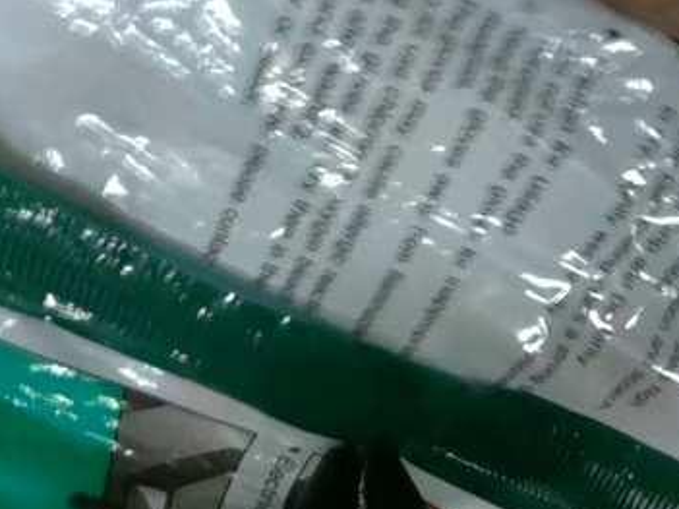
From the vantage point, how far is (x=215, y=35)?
0.078 metres

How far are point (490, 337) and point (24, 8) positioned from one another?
7.5 centimetres

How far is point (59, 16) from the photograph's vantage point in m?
0.078

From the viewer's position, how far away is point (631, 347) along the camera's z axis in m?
0.091

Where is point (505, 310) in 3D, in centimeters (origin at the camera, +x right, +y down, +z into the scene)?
(2.4, 0.8, 8.8)

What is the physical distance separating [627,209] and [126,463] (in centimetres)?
8.1

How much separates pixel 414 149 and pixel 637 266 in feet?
0.118

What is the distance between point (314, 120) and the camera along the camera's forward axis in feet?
0.266

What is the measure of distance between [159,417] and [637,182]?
0.248 feet

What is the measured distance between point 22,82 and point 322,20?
39 mm

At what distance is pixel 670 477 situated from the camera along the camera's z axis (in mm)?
100

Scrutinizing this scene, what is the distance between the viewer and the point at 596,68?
0.271ft

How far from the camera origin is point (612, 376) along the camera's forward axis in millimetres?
93

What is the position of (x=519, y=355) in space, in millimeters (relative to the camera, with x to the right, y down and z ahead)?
(26, 15, 91)

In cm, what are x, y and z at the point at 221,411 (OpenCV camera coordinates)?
(-1.7, 2.3, 9.3)

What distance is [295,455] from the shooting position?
9.6cm

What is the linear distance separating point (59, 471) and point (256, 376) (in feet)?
0.110

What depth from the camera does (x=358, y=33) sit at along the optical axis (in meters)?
0.079
